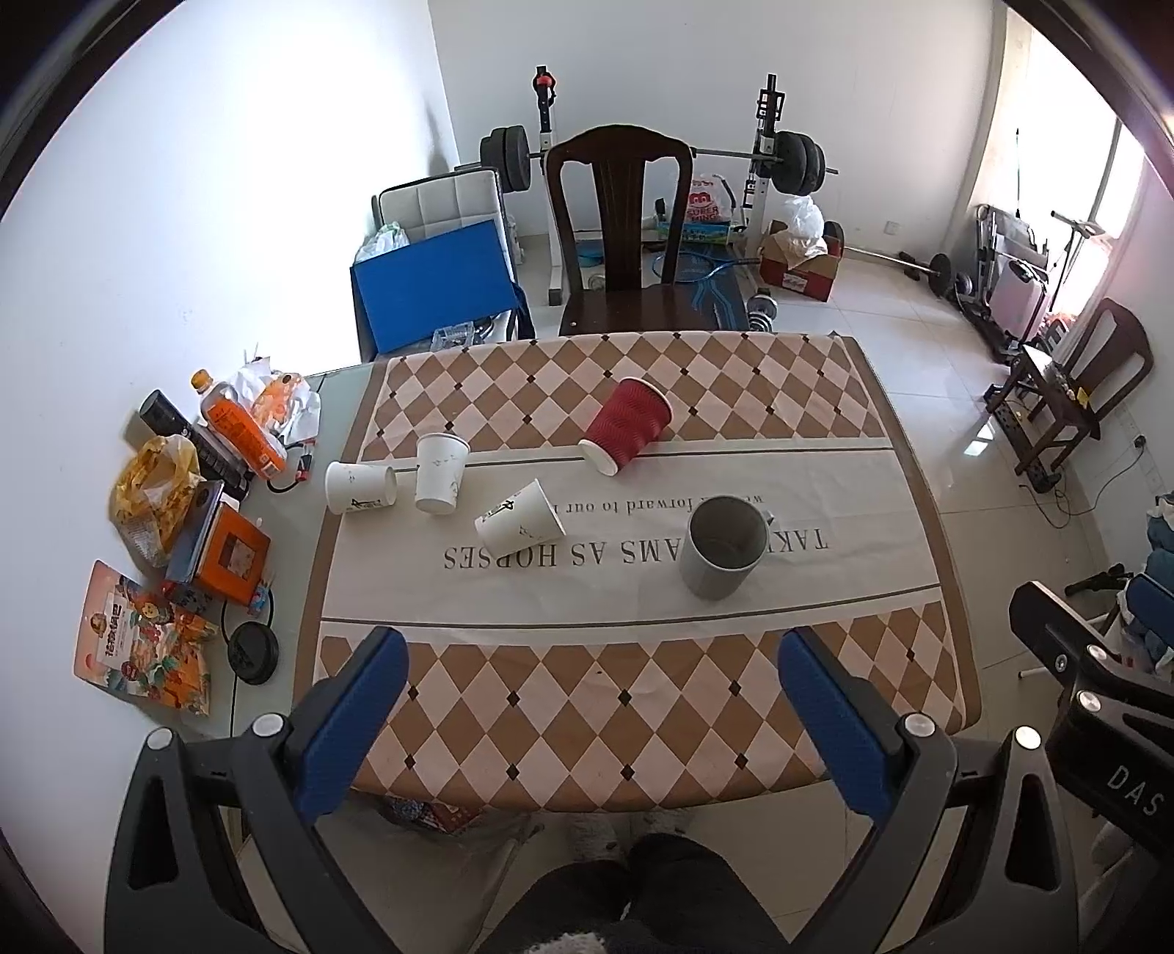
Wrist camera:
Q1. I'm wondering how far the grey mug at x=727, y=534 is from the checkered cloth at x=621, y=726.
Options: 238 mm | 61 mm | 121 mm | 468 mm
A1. 238 mm

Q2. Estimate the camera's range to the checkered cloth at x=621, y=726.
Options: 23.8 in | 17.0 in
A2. 17.0 in

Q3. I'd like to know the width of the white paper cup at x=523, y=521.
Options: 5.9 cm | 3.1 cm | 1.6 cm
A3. 5.9 cm

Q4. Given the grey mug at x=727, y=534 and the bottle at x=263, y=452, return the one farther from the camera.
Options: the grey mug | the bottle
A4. the bottle

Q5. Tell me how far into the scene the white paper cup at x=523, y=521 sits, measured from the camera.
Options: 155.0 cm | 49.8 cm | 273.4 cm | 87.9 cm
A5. 49.8 cm

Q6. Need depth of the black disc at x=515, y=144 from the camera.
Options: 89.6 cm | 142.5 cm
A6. 142.5 cm

